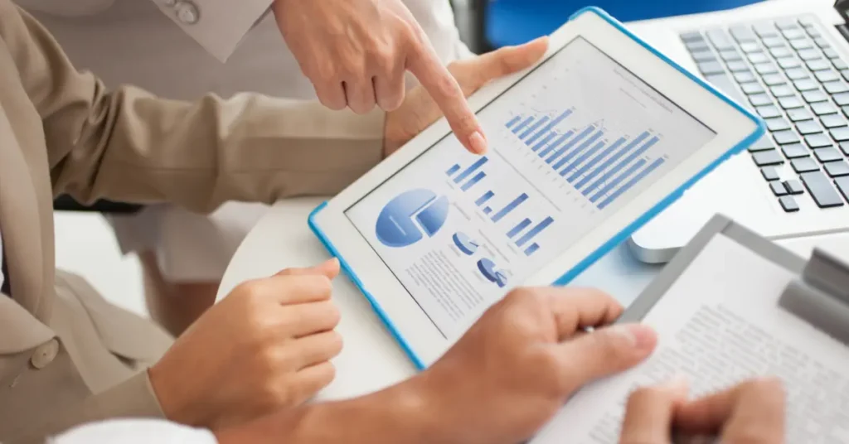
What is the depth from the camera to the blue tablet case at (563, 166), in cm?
42.6
